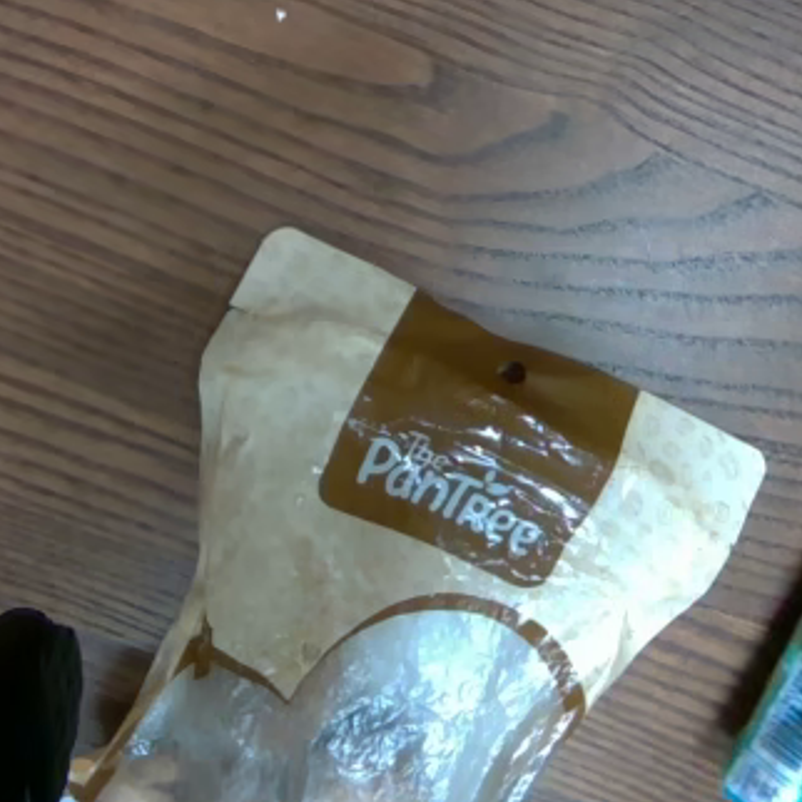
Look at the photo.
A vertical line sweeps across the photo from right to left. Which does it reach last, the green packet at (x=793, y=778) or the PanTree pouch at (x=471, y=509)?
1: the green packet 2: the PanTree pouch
2: the PanTree pouch
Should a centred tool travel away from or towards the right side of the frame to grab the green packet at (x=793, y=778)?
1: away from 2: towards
2: towards
